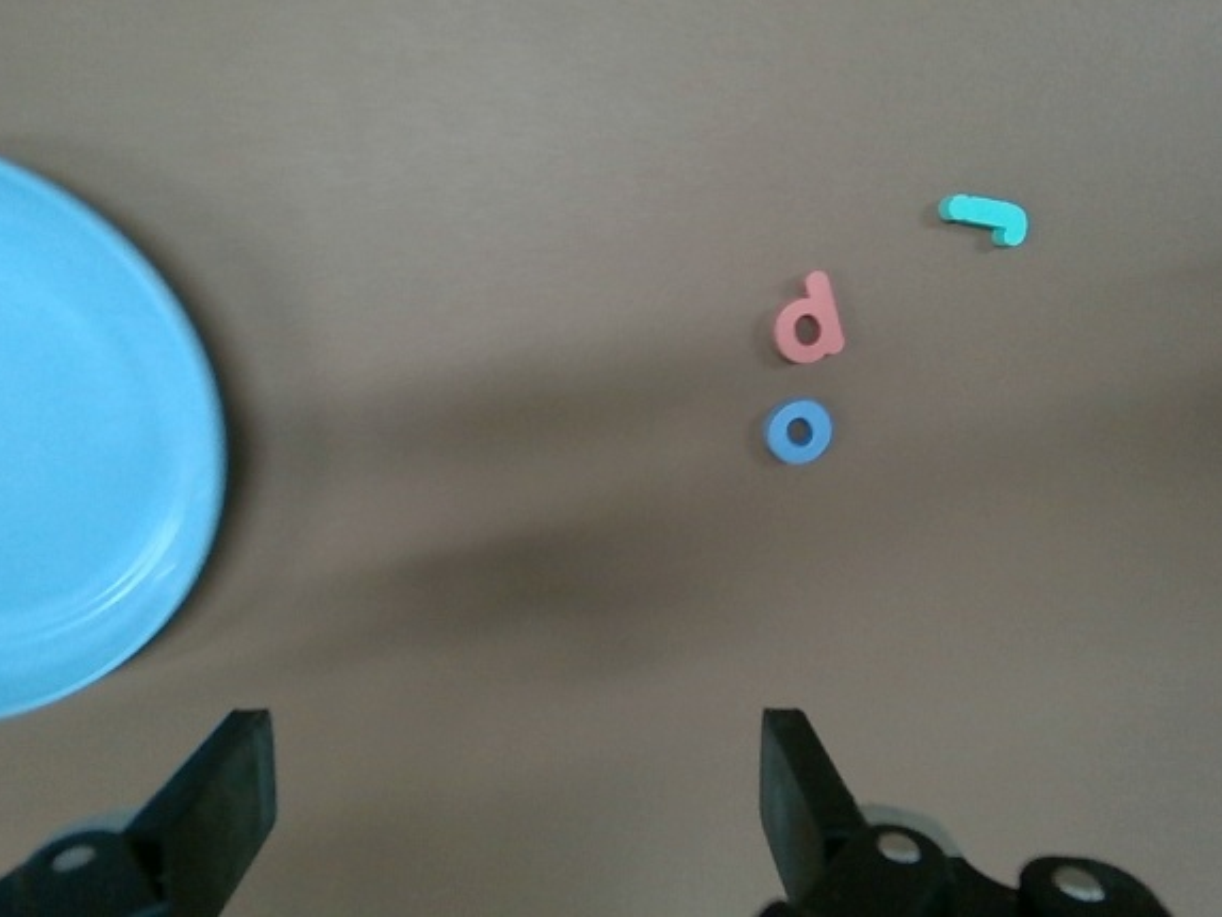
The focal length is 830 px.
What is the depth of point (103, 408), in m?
0.290
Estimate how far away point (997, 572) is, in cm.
34.4
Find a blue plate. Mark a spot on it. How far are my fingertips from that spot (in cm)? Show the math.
Where the fingertips would meet: at (519, 726), depth ≈ 16.4 cm
Blue plate: at (56, 416), depth ≈ 28.9 cm
Forward = object depth − fingertip depth = 28.9 − 16.4 = 12.5 cm
Right of the fingertips ≈ -17.1 cm
Down from the fingertips ≈ -6.1 cm
Straight-line distance = √(forward² + right² + down²) = √(12.5² + (-17.1)² + (-6.1)²) = 22.0 cm
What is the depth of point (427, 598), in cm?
32.3
